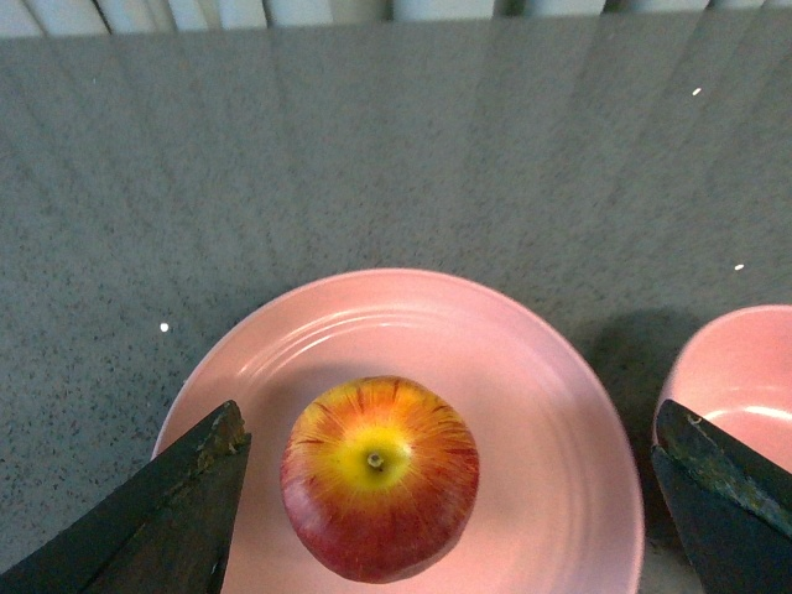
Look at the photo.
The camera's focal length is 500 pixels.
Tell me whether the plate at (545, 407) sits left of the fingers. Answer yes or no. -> No.
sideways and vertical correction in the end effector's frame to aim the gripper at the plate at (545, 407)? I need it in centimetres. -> Right 6.2 centimetres; down 9.0 centimetres.
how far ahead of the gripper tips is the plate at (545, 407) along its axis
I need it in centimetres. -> 10.1 centimetres.
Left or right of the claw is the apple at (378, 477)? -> Left.
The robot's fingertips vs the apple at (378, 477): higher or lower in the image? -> Higher.
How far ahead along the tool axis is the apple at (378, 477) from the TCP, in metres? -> 0.033 metres.
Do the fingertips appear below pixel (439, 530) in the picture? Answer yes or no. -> No.
